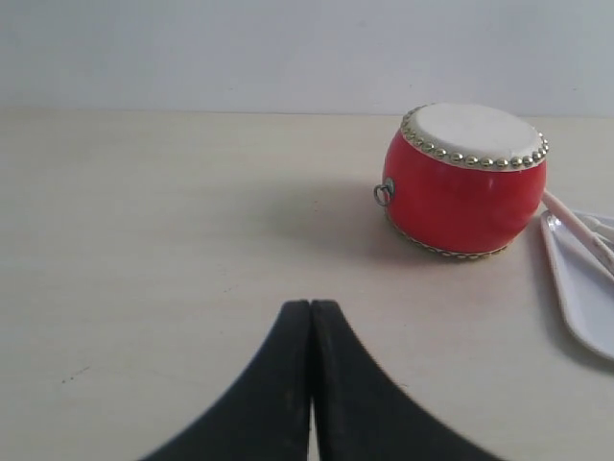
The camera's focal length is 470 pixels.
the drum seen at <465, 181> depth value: 375 millimetres
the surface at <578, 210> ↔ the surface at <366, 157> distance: 236 millimetres
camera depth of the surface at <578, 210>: 503 millimetres
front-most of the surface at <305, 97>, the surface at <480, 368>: the surface at <480, 368>
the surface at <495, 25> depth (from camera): 639 millimetres
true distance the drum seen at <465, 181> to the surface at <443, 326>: 113 millimetres
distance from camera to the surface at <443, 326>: 360 millimetres
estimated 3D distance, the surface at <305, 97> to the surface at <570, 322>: 444 millimetres
